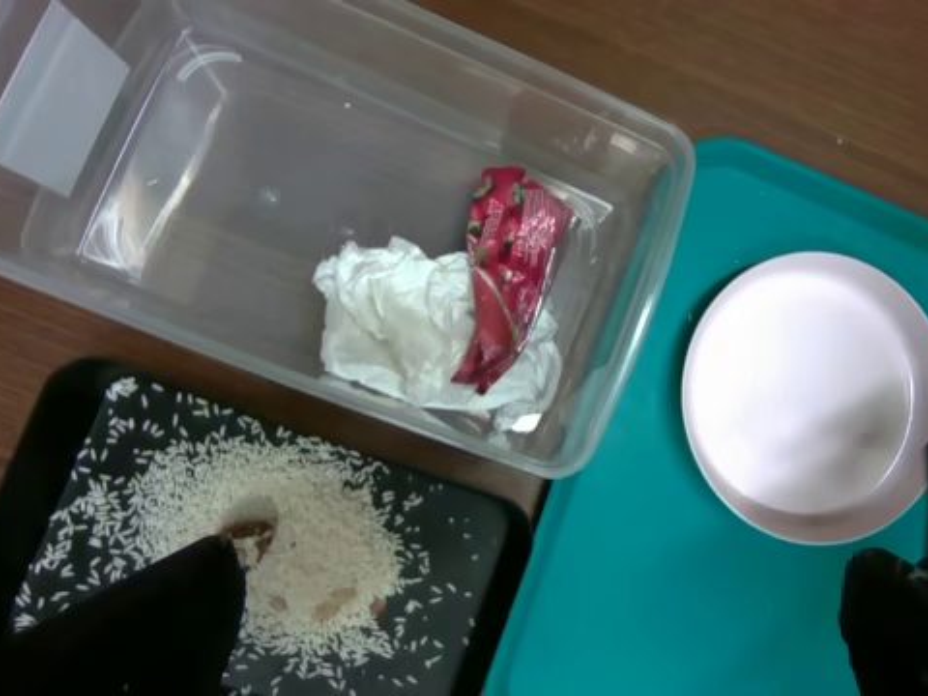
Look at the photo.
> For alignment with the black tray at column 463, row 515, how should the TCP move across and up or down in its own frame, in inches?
You'd move 2.0 inches to the left and 7.4 inches down.
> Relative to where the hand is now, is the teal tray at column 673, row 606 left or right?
Right, judging by the image.
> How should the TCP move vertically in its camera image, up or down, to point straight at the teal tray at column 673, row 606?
Down, as the camera sees it.
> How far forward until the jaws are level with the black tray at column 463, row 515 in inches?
About 9.0 inches.
